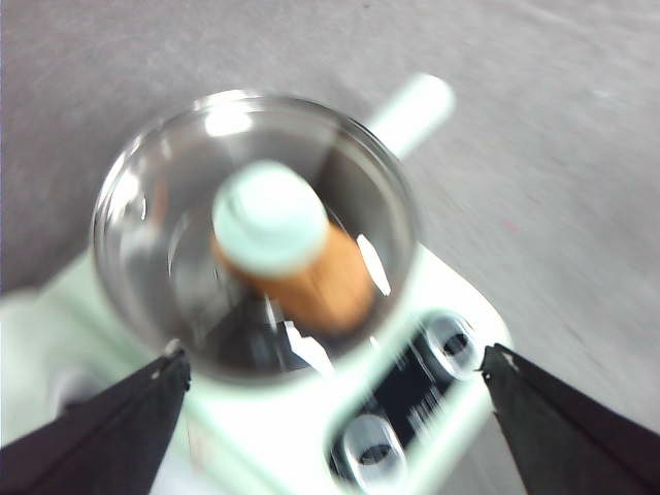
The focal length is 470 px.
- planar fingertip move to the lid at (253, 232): Left: 3.6 cm, up: 1.0 cm
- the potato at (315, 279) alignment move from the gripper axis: Left: 1.2 cm, down: 2.3 cm
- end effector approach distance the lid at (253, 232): 7.7 cm
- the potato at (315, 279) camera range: 22.7 cm
